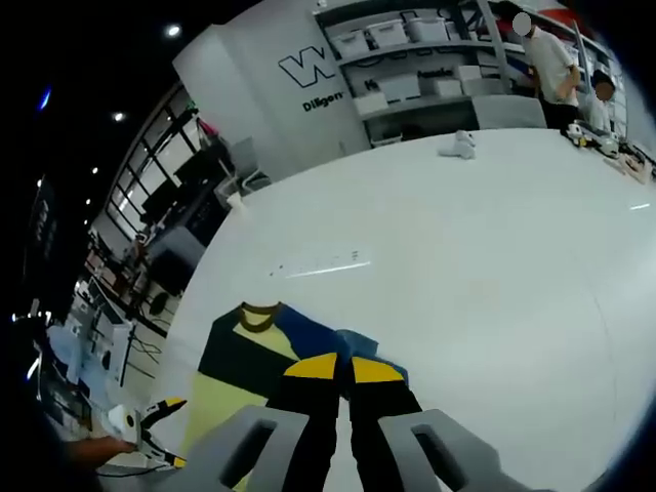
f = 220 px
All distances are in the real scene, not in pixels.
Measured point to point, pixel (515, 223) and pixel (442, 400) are three hundred eighty-five millimetres apart.
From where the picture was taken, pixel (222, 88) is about one thousand five hundred ninety-nine millimetres away.
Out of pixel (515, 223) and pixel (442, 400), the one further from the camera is pixel (515, 223).
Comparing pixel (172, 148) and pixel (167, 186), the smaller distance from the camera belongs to pixel (167, 186).
